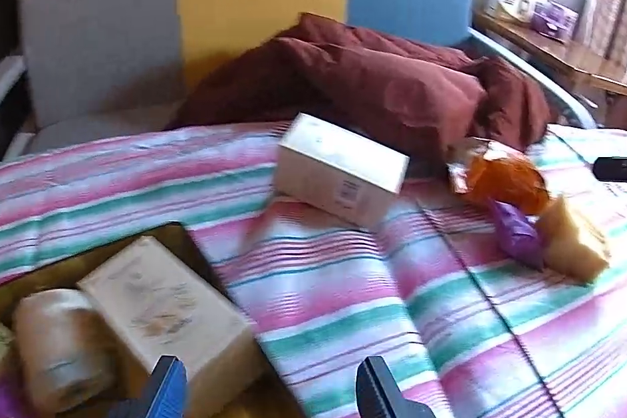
I need the box seen at (329, 168) at the pink-striped cloth seen at (539, 366). Do I move it left or right in the picture?
Right

Quick one: the box seen at (329, 168) wider than 0.04 metres?
Yes

If you start at the box seen at (329, 168) and move toward the pink-striped cloth seen at (539, 366) in the picture, do you go down or up?
Down

